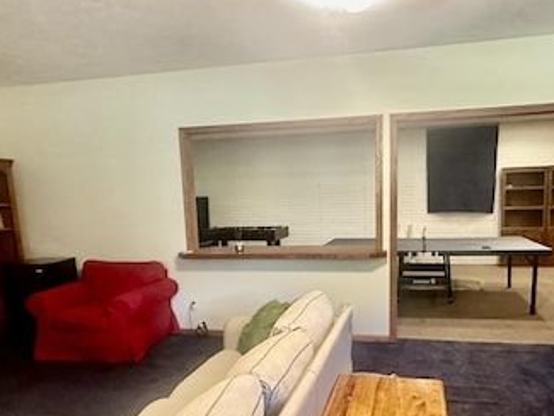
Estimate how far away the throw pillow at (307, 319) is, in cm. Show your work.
Opposite edges: (271, 335), (331, 300)
Real size ≈ 31.1 cm
Apparent size = √((331 - 271)² + (335 - 300)²) = 69 px
Focal length ≈ 440 px
Distance from the camera = focal length × real size / apparent size = 440 × 31.1 / 69 = 198.3 cm
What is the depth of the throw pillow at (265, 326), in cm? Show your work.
Opposite edges: (280, 301), (239, 352)
Real size ≈ 34.8 cm
Apparent size = √((280 - 239)² + (352 - 301)²) = 65 px
Distance from the camera = focal length × real size / apparent size = 440 × 34.8 / 65 = 235.6 cm
